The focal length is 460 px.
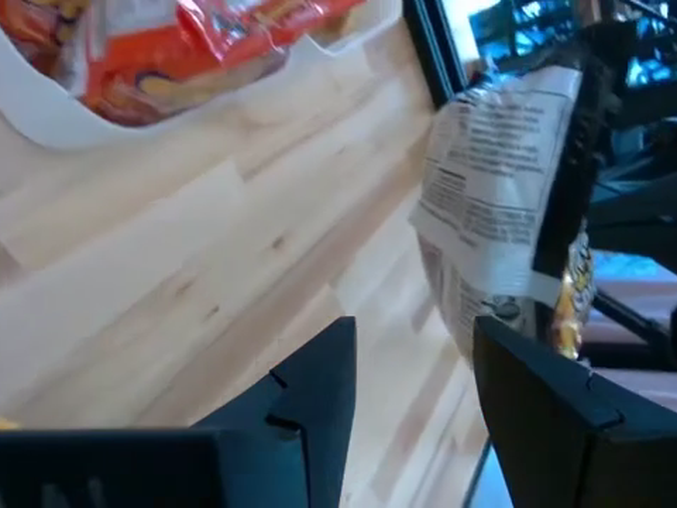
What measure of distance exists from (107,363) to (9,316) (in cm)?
5.4

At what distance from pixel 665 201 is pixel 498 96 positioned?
93 millimetres

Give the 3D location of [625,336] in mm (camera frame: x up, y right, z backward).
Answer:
(-122, 424, -639)

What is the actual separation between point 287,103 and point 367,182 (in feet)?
0.390

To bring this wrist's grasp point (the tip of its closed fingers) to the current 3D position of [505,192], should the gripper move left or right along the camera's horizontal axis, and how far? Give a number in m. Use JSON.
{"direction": "right", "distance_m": 0.027}

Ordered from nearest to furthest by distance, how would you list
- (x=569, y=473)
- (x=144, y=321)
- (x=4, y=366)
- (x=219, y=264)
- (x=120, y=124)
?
1. (x=569, y=473)
2. (x=120, y=124)
3. (x=4, y=366)
4. (x=144, y=321)
5. (x=219, y=264)

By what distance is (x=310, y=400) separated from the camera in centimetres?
6.6

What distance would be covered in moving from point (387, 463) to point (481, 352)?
1.327 ft

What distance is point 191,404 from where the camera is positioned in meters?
0.300

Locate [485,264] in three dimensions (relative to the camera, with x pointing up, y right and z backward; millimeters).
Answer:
(-3, 42, -127)

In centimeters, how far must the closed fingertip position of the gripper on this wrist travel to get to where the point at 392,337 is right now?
37.9

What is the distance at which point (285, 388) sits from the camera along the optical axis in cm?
7.0

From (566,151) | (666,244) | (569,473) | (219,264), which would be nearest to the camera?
(569,473)

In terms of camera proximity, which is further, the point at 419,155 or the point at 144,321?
the point at 419,155

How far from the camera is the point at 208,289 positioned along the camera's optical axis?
31.7 centimetres

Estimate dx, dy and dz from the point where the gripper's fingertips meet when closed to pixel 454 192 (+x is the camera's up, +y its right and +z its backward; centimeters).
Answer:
(3.8, 1.6, -2.5)

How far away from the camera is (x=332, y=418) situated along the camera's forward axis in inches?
2.98

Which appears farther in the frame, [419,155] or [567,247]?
[419,155]

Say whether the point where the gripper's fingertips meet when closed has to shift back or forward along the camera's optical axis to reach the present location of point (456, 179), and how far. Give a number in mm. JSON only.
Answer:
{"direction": "forward", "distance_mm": 25}

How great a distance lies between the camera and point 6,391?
22.9 cm

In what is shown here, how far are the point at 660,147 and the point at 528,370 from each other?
0.164 meters

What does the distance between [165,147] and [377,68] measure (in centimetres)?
28.0

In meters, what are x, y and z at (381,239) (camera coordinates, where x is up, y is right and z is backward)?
(0.015, 0.046, -0.478)

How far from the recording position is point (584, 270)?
0.139m

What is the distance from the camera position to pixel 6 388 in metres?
0.229

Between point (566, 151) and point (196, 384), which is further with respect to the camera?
point (196, 384)

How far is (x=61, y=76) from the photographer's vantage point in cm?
19.5
